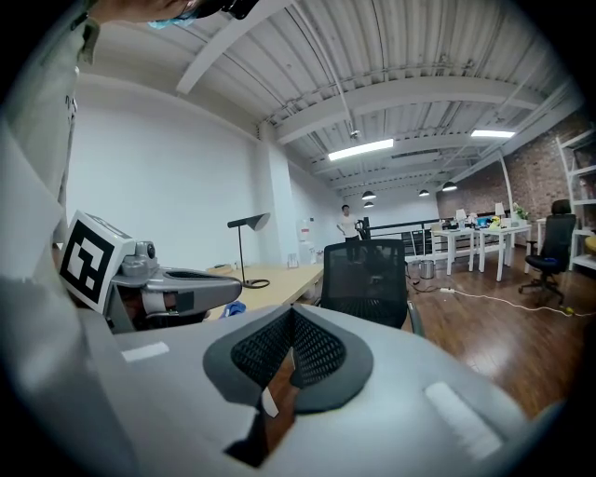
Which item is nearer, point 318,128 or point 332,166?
point 318,128

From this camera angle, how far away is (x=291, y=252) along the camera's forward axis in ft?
7.163

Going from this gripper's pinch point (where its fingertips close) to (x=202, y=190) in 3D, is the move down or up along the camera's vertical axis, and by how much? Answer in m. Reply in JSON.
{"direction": "up", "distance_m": 0.537}

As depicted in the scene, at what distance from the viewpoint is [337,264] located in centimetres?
87.0

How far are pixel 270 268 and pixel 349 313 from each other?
0.862m

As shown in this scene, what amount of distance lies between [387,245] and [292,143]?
9.708ft

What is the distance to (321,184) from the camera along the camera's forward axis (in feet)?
14.842

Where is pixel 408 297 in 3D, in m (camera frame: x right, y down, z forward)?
(1.565, 0.856, 1.553)

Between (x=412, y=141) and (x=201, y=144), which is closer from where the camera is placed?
(x=201, y=144)

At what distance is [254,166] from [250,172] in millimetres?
159

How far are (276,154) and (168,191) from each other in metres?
1.645

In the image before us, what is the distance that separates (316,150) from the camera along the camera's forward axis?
313.8cm

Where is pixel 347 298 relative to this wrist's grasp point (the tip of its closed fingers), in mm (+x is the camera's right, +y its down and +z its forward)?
(321, 323, 669)

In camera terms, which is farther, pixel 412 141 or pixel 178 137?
pixel 412 141

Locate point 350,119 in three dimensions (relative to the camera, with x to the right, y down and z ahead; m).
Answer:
(0.798, -1.682, 1.617)

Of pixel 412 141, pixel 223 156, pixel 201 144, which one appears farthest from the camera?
pixel 412 141

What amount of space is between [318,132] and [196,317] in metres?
3.241

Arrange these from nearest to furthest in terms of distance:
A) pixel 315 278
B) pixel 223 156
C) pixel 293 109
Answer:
pixel 315 278 < pixel 223 156 < pixel 293 109

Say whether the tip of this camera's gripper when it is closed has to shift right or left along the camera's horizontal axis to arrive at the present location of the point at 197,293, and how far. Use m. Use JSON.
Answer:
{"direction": "left", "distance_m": 0.088}

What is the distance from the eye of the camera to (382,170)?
13.207 feet

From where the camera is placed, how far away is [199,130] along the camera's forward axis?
1.216 meters

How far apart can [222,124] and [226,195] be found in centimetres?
99.3

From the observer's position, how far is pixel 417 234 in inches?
108.49

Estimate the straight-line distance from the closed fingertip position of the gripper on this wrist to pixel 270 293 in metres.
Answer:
0.748

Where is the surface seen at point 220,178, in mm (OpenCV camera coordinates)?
(-892, -685, 1491)

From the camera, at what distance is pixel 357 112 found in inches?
58.98

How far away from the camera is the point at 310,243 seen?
269.4 cm
